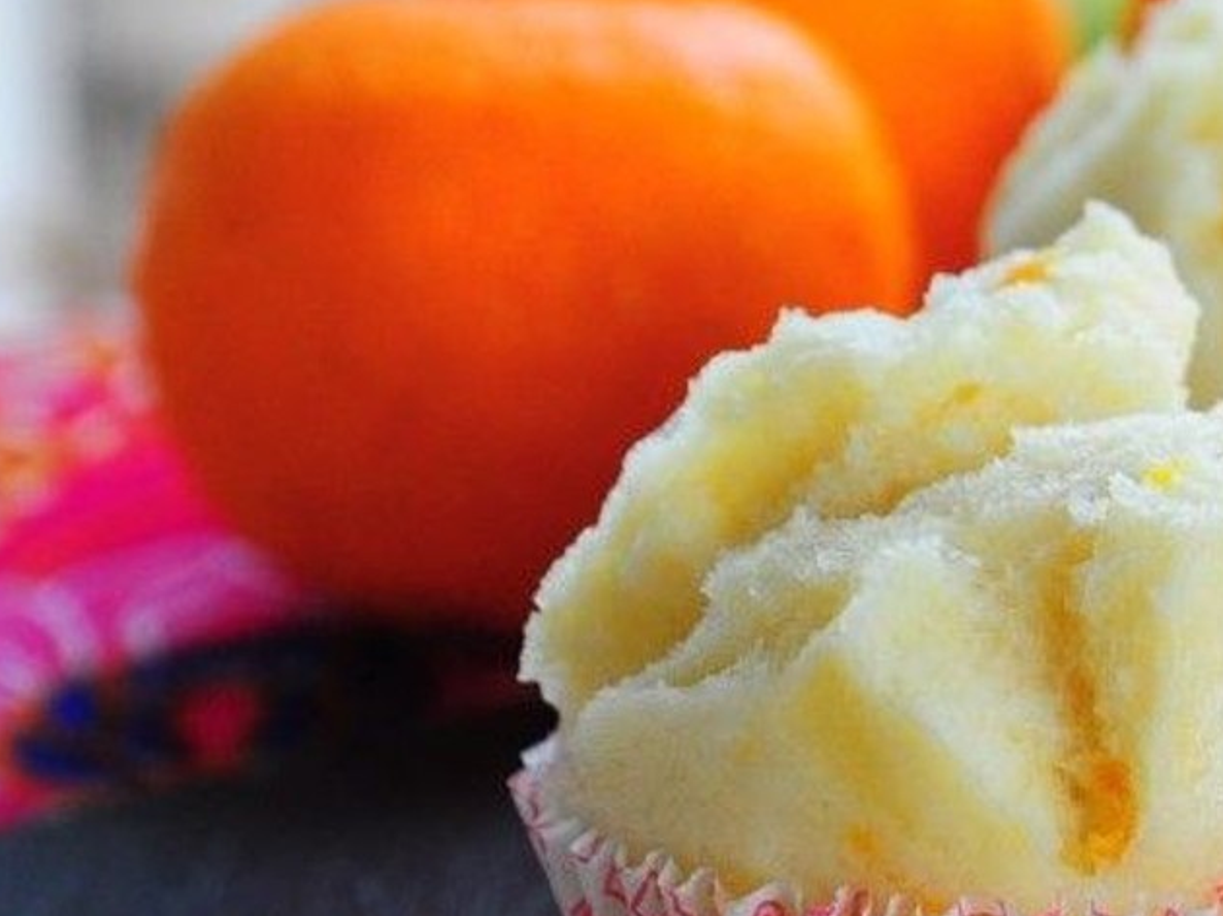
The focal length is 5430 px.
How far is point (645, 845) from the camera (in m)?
0.344
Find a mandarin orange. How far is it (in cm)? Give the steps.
Location: (488, 261)
Endpoints: (171, 420), (849, 86)
Apparent size = √((849 - 171)² + (420 - 86)²) = 756 px
Real size ≈ 6.6 cm
Distance from the camera = focal length × real size / apparent size = 5430 × 6.6 / 756 = 47.4 cm
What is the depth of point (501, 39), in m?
0.477
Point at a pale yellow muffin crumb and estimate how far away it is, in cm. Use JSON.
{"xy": [1037, 614], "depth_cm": 33.6}
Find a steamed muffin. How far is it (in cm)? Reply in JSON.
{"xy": [1045, 816], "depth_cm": 33.3}
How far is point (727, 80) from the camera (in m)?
0.478
